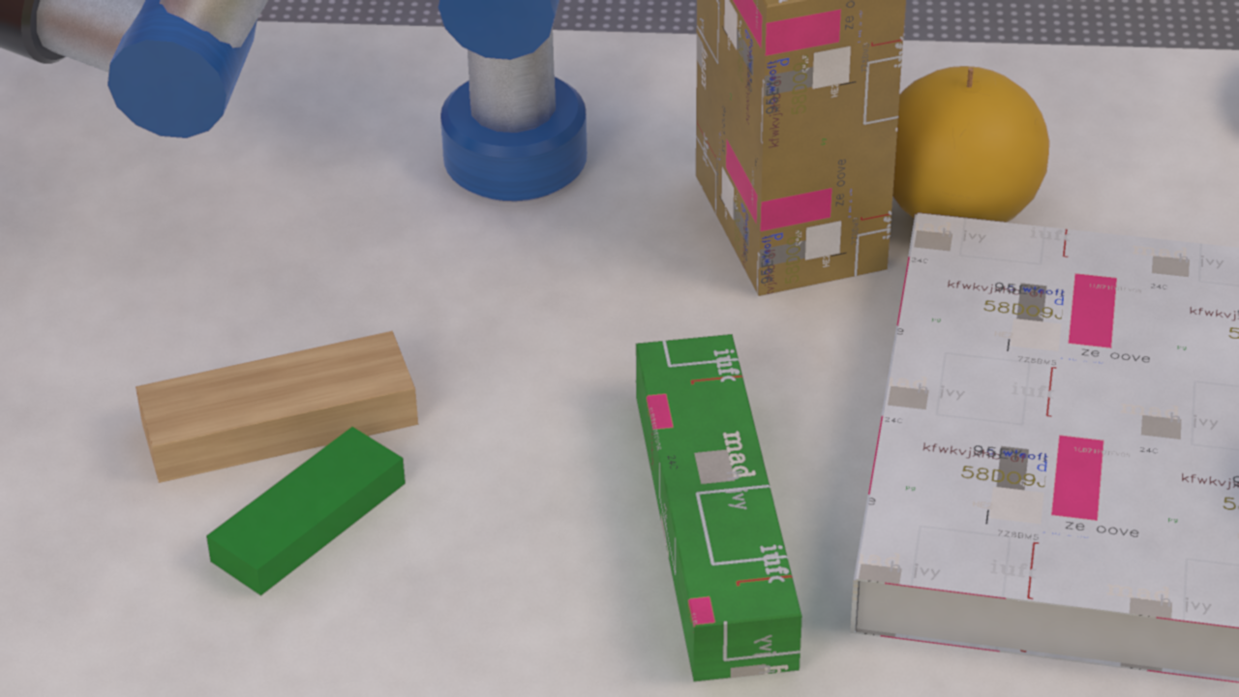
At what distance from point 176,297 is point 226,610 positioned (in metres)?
0.212

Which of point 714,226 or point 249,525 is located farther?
point 714,226

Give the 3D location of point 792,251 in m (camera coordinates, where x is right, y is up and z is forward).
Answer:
(0.083, 0.047, 1.313)

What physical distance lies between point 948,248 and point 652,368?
0.164 m

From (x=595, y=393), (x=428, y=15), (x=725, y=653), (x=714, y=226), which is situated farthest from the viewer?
(x=428, y=15)

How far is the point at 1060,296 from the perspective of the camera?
1273 mm

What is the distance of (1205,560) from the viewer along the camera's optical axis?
3.758ft

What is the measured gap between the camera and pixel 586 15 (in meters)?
3.138

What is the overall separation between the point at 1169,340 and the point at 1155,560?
5.54 inches

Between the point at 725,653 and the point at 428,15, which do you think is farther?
the point at 428,15

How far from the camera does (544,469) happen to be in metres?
1.239

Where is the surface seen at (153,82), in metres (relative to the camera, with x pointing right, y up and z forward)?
(-0.215, 0.122, 1.262)

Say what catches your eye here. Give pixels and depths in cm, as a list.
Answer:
- box (716, 510): 116.9 cm

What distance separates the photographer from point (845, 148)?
1.280 m

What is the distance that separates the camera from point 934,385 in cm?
122.8

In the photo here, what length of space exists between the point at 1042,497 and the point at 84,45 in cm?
49.2

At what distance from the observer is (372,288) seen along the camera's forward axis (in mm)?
1334

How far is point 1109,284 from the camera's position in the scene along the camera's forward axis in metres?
1.279
